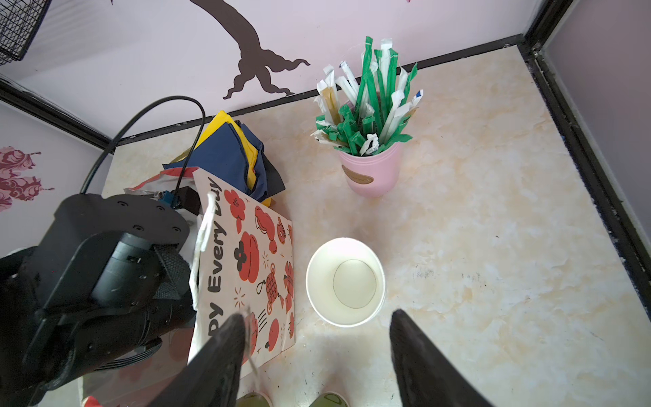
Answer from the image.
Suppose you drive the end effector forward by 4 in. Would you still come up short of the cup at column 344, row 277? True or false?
true
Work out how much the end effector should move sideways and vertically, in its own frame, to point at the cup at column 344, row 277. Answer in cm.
4.4 cm right, 16.6 cm down
